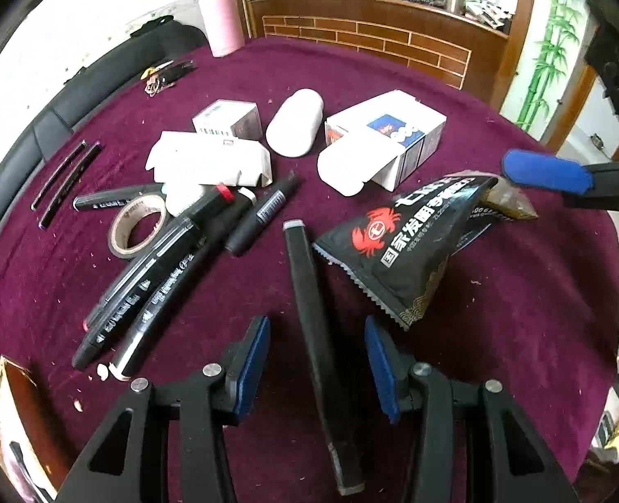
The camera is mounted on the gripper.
How far is the white bottle located at (294, 121) from me, looking through this camera? Roughly is fine. Don't use digits. Answer: Sixteen centimetres
I want the depth gap: how far behind the long black marker located at (315, 309) is the blue-and-white box located at (389, 140)? Roughly is fine. Don't use digits. Answer: Three centimetres
how much deeper in the frame is the point at (431, 56) than the red crab located at (377, 230)
Roughly is fine. Don't use digits. Answer: Forty-five centimetres
What's the range from the camera to the maroon cloth located at (499, 330)? Roughly is fine. Don't use digits. Answer: Eleven centimetres
How far apart are the white bottle located at (294, 121) and the long black marker located at (315, 309) in real space, point to point? Roughly is fine. Don't use digits. Answer: Thirteen centimetres
Is the gap between the camera and the point at (490, 434) smaller than 2 centimetres? (yes/no) Answer: No
